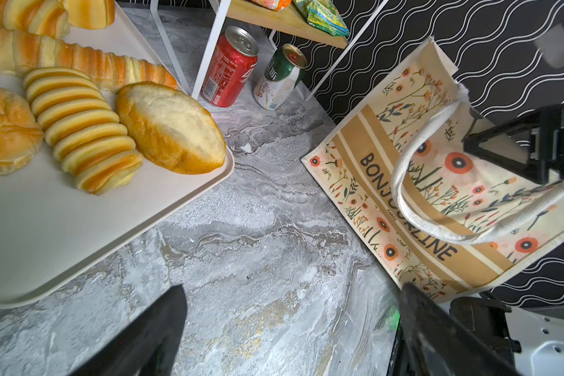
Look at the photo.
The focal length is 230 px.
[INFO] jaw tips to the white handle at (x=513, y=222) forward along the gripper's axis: 0.183m
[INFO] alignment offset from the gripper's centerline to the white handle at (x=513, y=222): Right 0.297m, down 0.117m
